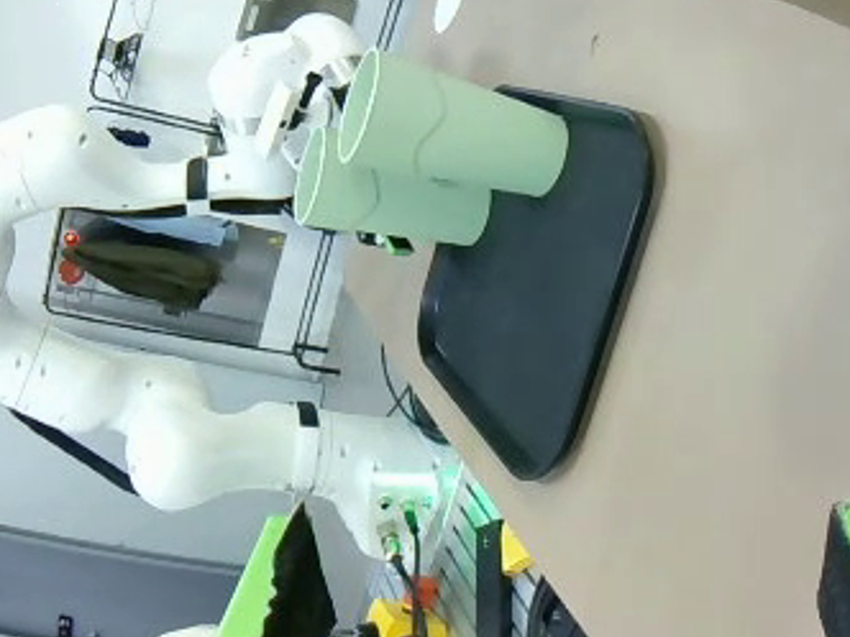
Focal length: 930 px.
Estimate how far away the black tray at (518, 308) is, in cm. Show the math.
Real size ~ 26.1 cm
Opposite edges: (481, 430), (584, 103)
Size in the image = sqrt((584 - 481)**2 + (430 - 103)**2) = 343 px
Distance = focal length * real size / size in the image = 930 * 26.1 / 343 = 70.8 cm
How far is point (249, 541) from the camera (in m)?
4.542
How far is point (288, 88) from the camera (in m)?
0.862
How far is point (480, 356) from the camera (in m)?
0.761
